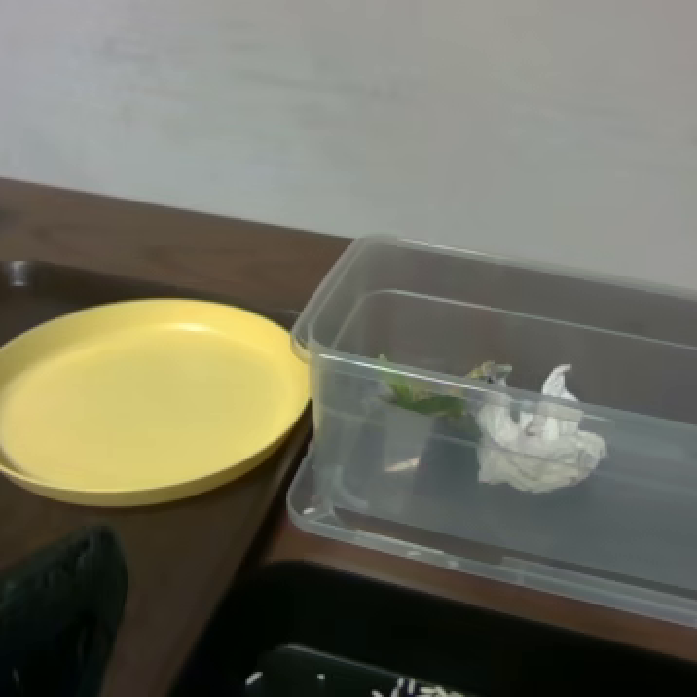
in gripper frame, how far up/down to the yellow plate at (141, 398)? 11.3 centimetres down
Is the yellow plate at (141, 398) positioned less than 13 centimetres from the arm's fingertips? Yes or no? No
